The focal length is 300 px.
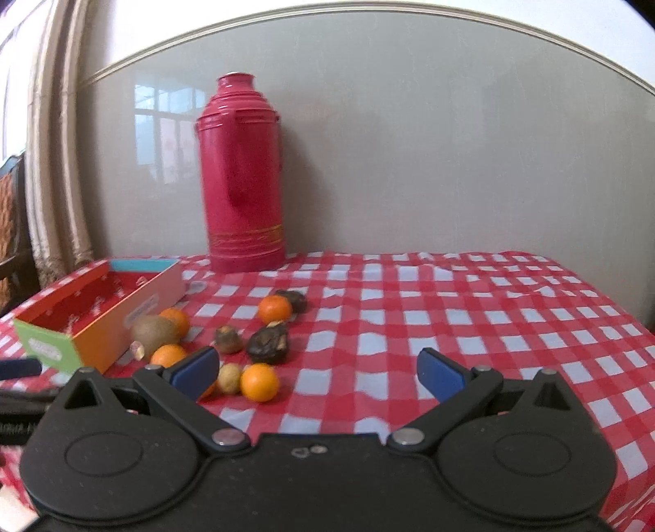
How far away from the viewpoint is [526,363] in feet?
0.825

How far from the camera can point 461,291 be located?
1.382 feet

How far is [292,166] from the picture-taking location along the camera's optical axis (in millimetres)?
595

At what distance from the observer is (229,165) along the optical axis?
0.425 meters

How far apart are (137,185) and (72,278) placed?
11.24 inches

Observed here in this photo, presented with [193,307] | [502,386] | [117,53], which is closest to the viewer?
[502,386]

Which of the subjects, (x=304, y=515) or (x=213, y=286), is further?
(x=213, y=286)

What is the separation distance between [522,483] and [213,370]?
11.7 centimetres

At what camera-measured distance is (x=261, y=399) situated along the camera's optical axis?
0.769 ft

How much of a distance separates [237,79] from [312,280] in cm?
37.8

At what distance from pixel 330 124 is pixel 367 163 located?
10.9 cm

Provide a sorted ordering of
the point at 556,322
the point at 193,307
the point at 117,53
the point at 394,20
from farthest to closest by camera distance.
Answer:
the point at 117,53 > the point at 394,20 > the point at 193,307 > the point at 556,322

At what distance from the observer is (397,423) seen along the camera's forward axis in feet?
0.689

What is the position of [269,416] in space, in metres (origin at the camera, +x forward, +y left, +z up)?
(0.225, 0.040, -0.111)

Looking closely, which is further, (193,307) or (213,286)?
(213,286)

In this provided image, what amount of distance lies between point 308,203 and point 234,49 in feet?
1.312

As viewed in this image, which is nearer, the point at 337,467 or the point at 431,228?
the point at 337,467

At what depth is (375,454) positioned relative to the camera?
0.052 m

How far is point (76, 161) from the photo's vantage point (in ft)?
1.952

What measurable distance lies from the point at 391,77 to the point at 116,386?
2.112ft

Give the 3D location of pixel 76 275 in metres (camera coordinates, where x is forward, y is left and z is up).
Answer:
(0.556, 0.576, 0.005)

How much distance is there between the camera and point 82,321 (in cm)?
35.8

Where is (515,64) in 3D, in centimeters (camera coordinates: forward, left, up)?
(43.6, -42.7, 46.5)
